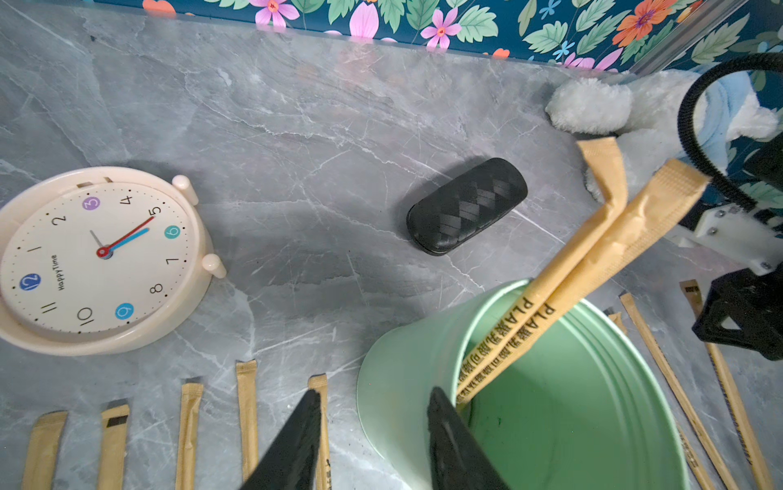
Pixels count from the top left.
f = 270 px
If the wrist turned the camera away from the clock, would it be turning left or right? right
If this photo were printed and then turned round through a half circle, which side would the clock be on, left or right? right
